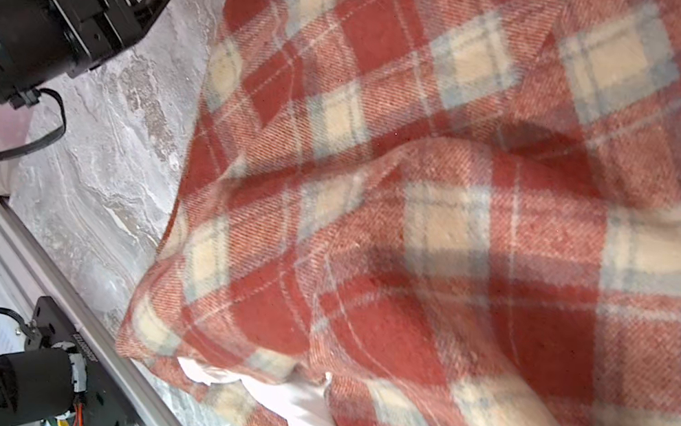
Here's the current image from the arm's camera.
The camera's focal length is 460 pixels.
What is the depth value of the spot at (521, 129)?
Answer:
Approximately 25.4 cm
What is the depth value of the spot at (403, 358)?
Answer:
Approximately 19.2 cm
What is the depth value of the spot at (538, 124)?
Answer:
Approximately 25.0 cm
